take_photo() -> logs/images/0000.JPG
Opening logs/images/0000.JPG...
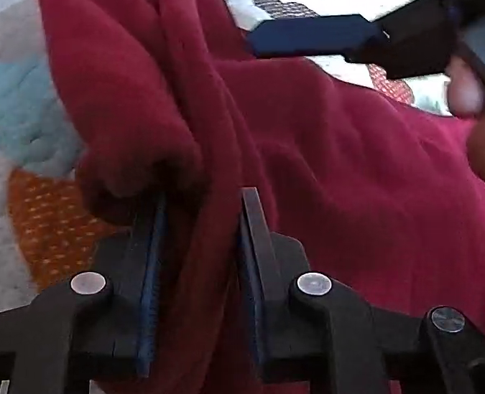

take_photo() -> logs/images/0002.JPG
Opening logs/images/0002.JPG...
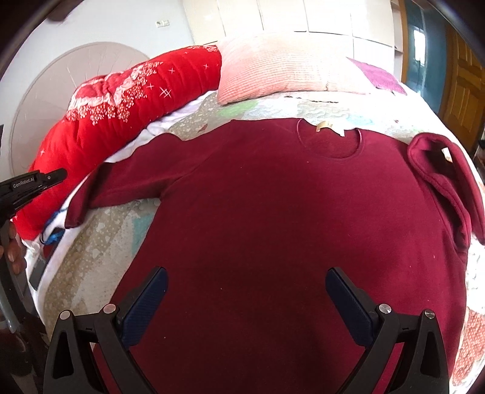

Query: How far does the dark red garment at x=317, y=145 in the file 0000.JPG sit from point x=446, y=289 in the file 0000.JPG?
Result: 11.5 centimeters
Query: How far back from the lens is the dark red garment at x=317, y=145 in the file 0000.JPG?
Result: 25.7 centimeters
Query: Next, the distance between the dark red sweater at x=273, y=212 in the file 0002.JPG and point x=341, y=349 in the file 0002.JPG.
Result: 13.5 centimeters
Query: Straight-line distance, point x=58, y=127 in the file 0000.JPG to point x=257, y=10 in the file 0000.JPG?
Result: 24.0 centimeters
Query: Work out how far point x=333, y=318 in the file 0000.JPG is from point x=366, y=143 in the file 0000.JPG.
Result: 22.1 centimeters
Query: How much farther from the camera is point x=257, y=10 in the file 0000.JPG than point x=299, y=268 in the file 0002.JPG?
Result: 22.9 centimeters
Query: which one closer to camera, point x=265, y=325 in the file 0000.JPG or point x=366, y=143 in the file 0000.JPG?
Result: point x=265, y=325 in the file 0000.JPG
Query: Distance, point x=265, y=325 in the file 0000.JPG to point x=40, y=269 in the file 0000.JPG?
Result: 10.8 centimeters
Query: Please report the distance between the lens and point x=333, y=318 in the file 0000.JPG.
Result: 7.5 centimeters
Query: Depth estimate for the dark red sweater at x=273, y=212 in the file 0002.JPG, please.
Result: 17.8 centimeters
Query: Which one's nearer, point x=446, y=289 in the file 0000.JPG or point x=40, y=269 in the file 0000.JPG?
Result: point x=40, y=269 in the file 0000.JPG
